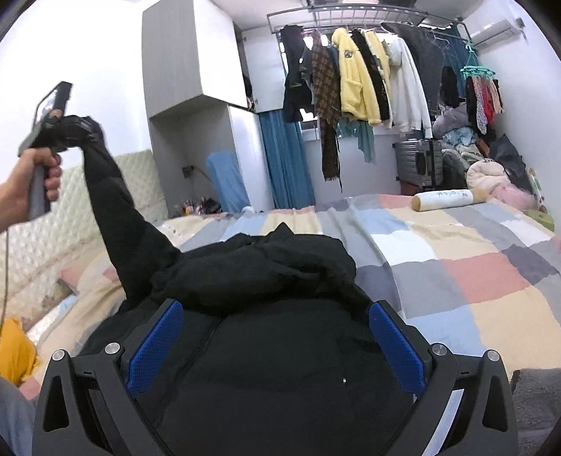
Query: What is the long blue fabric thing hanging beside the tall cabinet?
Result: It looks like a blue curtain.
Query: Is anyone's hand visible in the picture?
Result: Yes, a hand is visible at the left edge.
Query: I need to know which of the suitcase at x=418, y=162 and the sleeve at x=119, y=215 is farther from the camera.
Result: Checking the suitcase at x=418, y=162 against the sleeve at x=119, y=215, the farther from the camera turns out to be the suitcase.
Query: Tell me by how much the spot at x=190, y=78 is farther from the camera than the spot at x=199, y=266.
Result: The range offset of the spot at x=190, y=78 beyond the spot at x=199, y=266 is 24.8 inches.
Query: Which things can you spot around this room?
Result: I can see a bed with a patchwork cover, dark clothing spread on it, clothes on an overhead rack, cabinets, a blue curtain, a suitcase and a hand holding a device.
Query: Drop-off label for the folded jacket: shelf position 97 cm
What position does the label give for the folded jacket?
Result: 97 cm
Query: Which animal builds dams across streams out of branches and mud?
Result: The beaver
